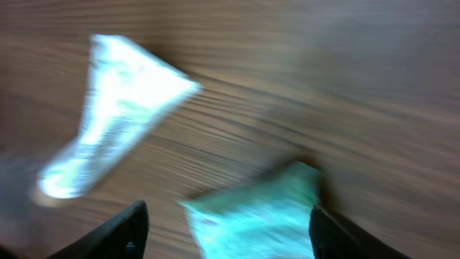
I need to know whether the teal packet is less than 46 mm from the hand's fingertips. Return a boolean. False
